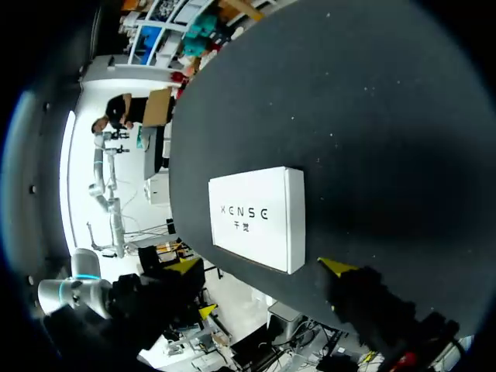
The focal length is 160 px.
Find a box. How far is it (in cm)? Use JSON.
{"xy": [256, 218], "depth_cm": 24.5}
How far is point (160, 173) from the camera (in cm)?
236.6
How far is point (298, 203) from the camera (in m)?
0.216
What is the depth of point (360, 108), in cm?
15.1
